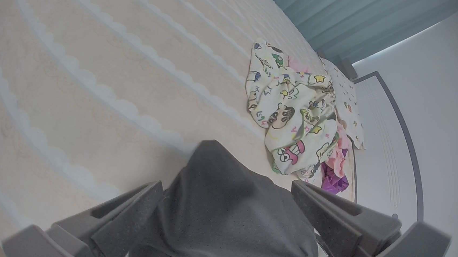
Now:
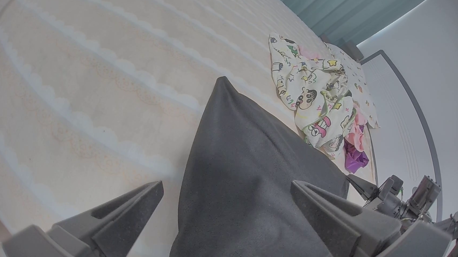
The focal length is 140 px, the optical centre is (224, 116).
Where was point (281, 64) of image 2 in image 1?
[258, 74]
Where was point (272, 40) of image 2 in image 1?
[256, 47]
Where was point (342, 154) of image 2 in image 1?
[319, 178]
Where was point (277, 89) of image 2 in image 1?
[248, 102]
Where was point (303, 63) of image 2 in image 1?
[286, 75]
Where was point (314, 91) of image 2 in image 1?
[292, 109]
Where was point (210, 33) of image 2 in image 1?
[178, 31]
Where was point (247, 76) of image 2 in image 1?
[211, 84]
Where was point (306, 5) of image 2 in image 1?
[307, 17]
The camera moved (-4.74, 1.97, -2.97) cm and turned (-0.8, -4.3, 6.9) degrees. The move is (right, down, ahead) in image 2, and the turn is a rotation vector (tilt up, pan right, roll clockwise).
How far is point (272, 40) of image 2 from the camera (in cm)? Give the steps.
In image 1: (256, 47)
Lens distortion: too large to triangulate
Depth: about 32.2 cm
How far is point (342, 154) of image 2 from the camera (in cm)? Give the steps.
In image 1: (319, 178)
Lens distortion: too large to triangulate
Depth: about 35.1 cm
